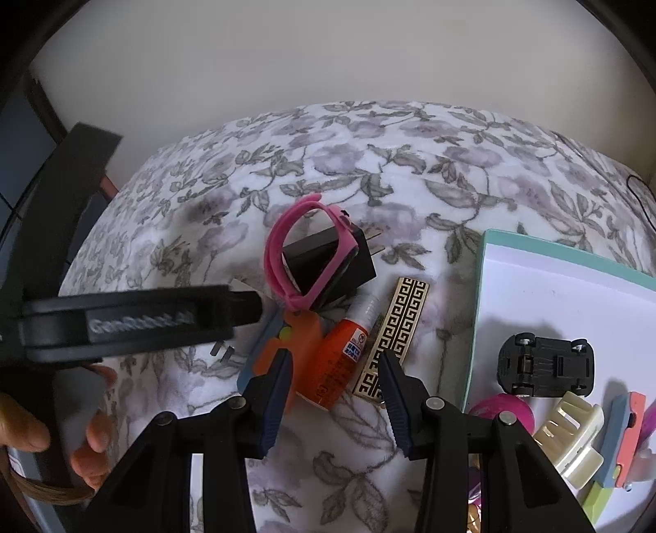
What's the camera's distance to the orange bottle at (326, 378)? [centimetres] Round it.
The orange bottle at (326, 378) sits about 14cm away.

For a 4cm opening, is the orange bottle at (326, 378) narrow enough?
Yes.

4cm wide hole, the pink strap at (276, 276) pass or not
No.

